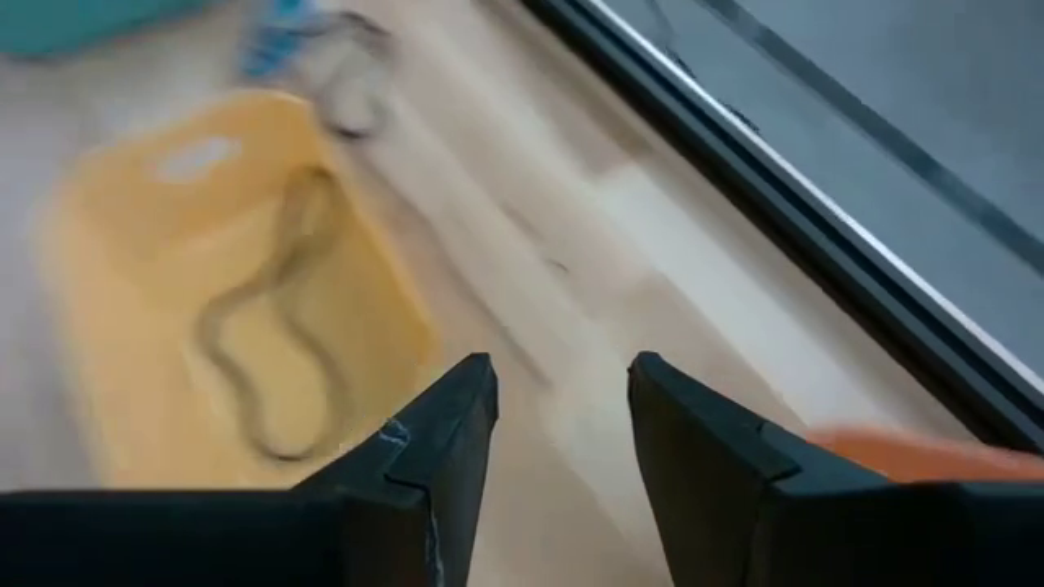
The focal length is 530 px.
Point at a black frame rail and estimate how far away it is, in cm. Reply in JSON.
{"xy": [984, 392], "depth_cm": 20.2}
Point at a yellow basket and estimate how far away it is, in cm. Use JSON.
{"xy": [160, 219], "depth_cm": 22.7}
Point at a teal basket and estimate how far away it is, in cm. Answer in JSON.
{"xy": [49, 26], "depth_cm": 28.9}
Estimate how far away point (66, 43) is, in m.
0.299
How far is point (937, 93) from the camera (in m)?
1.282
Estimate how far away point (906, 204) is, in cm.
123.5
